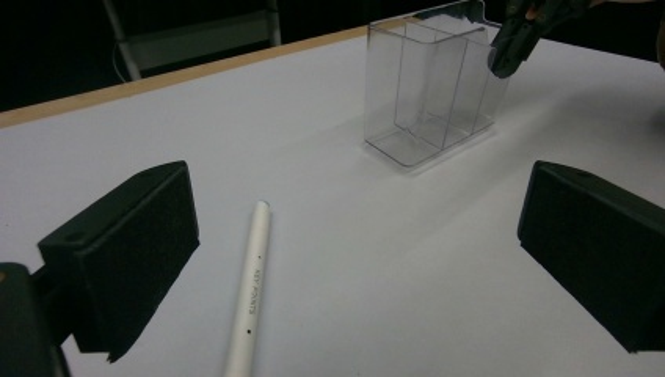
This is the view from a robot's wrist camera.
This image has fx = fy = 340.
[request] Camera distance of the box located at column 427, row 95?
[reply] Around 0.245 metres.
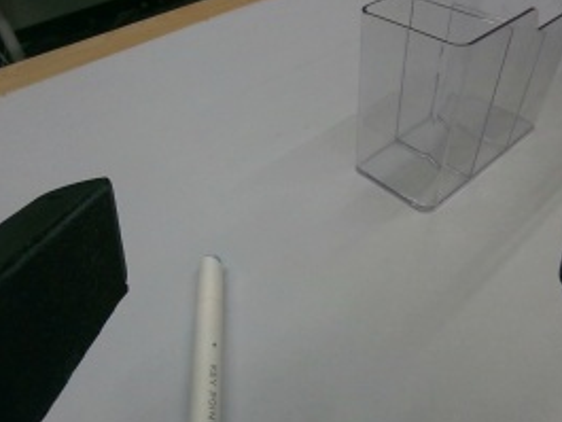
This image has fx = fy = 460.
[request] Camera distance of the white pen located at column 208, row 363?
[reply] Around 0.201 metres.
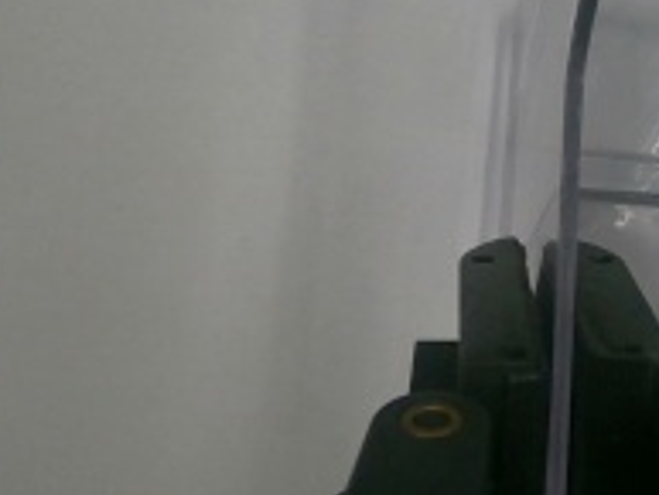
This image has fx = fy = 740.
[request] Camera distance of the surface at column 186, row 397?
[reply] Around 0.175 metres.
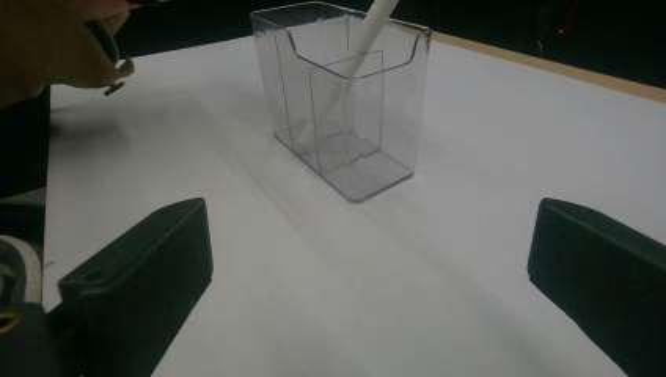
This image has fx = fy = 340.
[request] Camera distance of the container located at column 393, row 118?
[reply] Around 0.208 metres.
